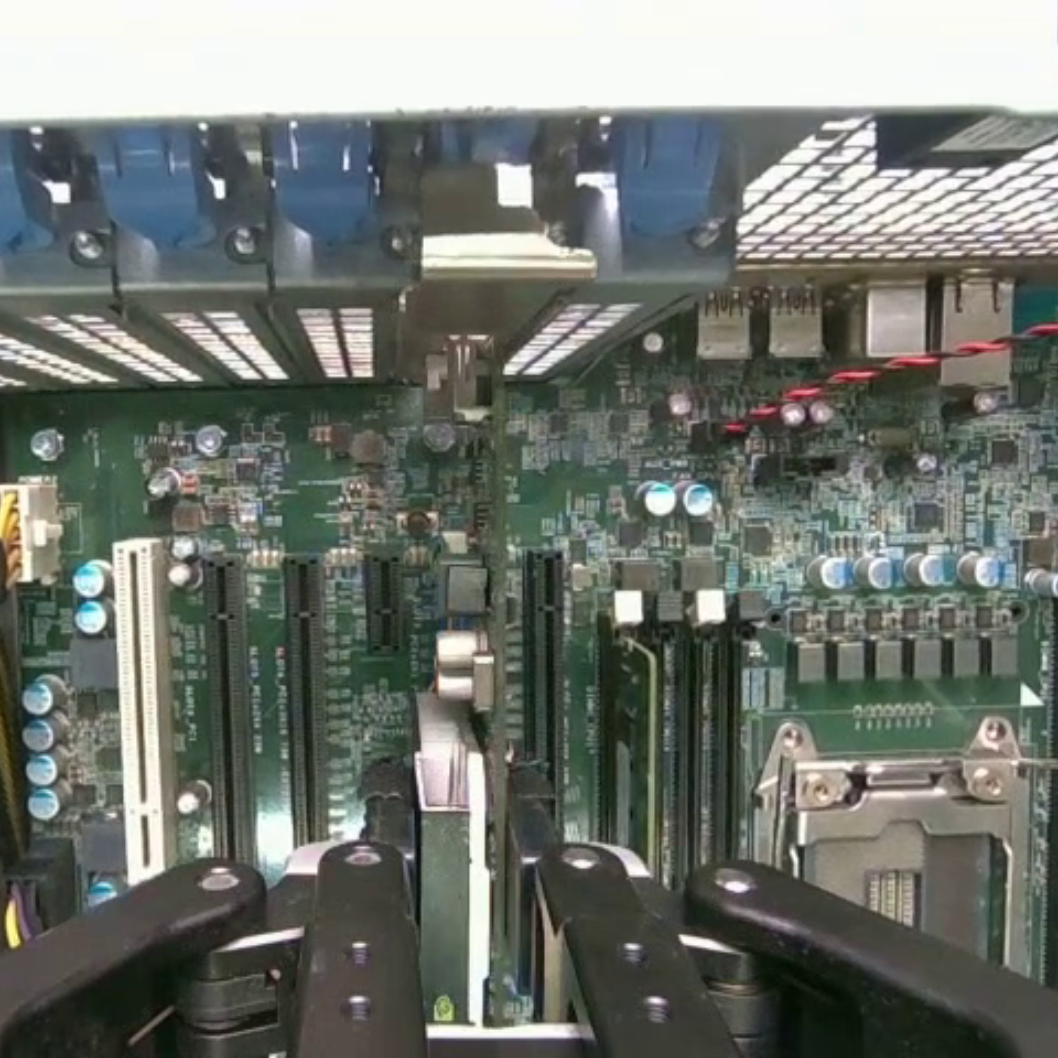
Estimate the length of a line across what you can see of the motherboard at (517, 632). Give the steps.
Real size: about 27.6 cm
Opposite edges: (19, 613), (1056, 653)
Apparent size = sqrt((1056 - 19)^2 + (653 - 613)^2) = 1038 px
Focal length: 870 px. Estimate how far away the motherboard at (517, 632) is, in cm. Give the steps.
Distance = focal length * real size / apparent size = 870 * 27.6 / 1038 = 23.1 cm
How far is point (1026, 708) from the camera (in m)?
0.232
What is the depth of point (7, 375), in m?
0.190
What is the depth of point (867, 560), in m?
0.223
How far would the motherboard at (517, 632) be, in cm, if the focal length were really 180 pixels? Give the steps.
Distance = focal length * real size / apparent size = 180 * 27.6 / 1038 = 4.8 cm
